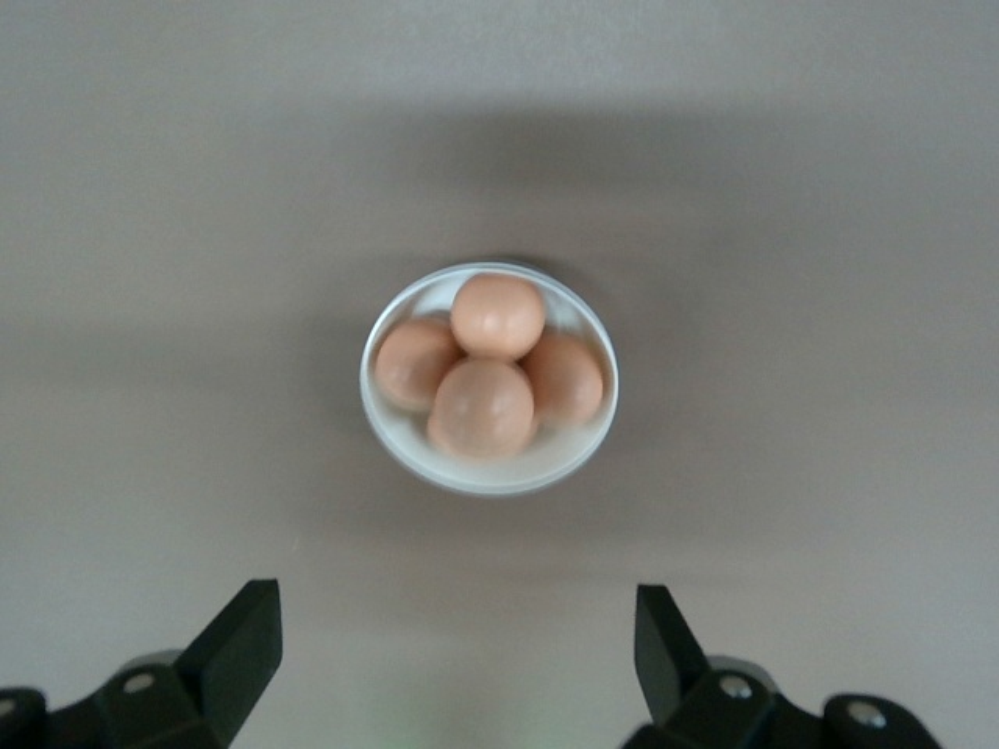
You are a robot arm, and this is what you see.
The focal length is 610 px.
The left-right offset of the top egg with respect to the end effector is 1.0 cm to the right.
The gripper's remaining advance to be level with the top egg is 10.5 cm.
